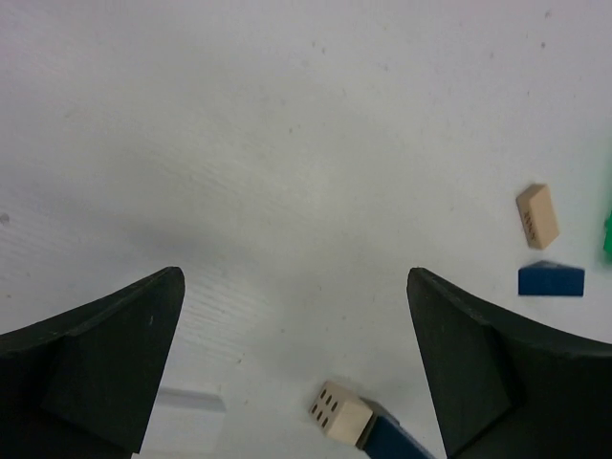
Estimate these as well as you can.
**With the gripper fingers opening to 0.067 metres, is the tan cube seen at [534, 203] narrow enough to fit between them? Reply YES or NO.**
YES.

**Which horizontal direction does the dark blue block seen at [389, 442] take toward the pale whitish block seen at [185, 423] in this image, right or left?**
Left.

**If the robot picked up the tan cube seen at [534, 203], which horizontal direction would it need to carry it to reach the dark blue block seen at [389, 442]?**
Left.

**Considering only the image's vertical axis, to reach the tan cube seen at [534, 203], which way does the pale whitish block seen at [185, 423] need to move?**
Up.

